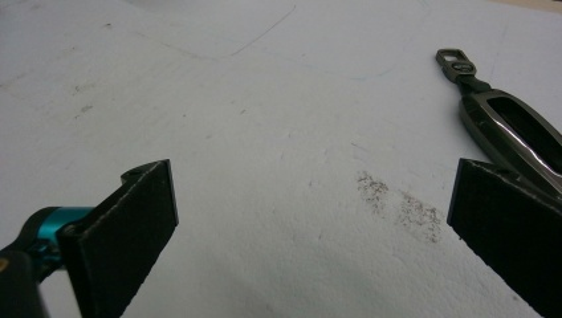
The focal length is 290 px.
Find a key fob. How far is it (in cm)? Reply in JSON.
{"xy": [509, 130], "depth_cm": 16.9}
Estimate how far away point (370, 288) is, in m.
0.134
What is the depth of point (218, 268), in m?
0.143
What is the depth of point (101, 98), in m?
0.231
